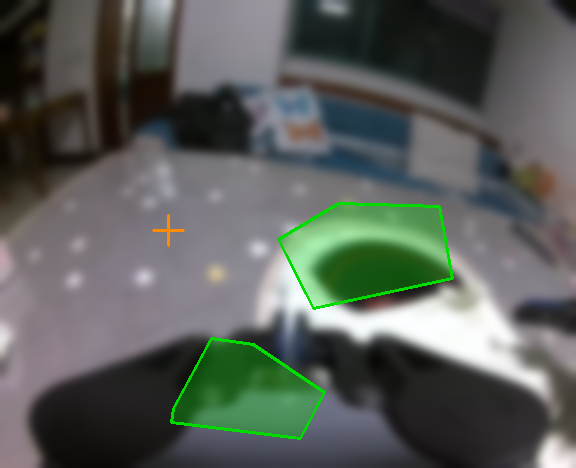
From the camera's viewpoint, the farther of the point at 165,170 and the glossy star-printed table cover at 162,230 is the point at 165,170.
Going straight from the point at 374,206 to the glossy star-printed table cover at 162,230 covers 0.3 m.
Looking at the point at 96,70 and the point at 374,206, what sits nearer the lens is the point at 374,206.
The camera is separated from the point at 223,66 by 1.6 m.
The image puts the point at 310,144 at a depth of 1.5 m.
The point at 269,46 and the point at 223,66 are 0.4 m apart.
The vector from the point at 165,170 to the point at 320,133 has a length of 1.3 m.
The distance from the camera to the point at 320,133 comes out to 1.5 m.
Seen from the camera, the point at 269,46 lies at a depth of 1.5 m.
